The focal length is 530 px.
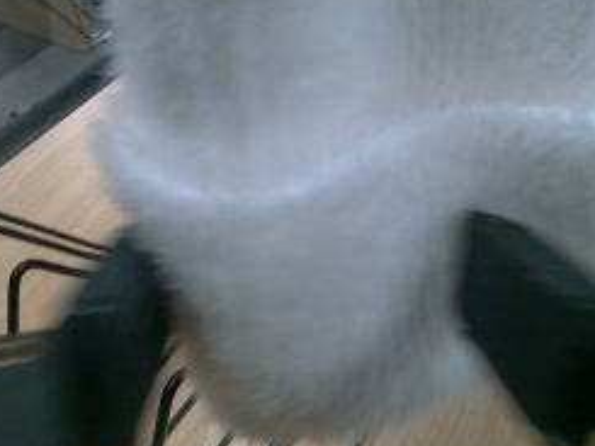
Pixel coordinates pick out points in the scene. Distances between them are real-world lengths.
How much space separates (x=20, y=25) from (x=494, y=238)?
1922 mm

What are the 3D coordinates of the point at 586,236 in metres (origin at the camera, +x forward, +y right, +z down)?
(0.100, 0.053, 0.002)

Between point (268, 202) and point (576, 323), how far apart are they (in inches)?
1.79

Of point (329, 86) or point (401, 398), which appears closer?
point (329, 86)

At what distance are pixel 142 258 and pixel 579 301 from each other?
0.062 meters

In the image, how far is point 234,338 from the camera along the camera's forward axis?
0.296 feet

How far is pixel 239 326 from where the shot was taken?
0.292 feet

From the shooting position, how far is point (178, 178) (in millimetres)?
83

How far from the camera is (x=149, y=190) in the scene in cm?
8.3

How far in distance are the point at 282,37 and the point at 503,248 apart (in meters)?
0.047

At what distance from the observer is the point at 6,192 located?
16.59 inches

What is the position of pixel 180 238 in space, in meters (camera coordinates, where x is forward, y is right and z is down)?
(0.083, -0.019, 0.003)

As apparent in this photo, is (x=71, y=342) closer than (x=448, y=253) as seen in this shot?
Yes

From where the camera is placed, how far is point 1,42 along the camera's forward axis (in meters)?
1.619

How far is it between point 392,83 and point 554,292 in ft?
0.134

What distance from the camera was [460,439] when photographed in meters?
0.296

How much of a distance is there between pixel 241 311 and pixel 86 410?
29mm

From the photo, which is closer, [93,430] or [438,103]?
[93,430]

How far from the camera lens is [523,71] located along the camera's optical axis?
9.2 cm

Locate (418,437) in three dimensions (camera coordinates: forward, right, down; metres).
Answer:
(0.298, 0.067, 0.120)

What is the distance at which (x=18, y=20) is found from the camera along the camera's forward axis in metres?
1.626
